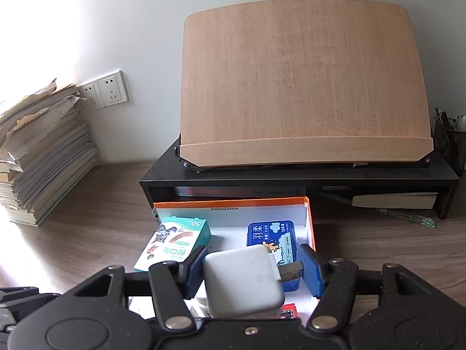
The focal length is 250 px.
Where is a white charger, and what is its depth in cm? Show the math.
Position in the image: (240, 281)
Endpoints: (205, 289), (281, 279)
Size in the image = √((281 − 205)² + (289 − 279)²) = 77 px
Actual size ≈ 3.5 cm
Distance from the camera = focal length × actual size ÷ size in the image = 250 × 3.5 ÷ 77 = 11.4 cm
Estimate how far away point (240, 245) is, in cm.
33.4
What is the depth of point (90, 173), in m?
0.61
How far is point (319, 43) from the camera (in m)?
0.32
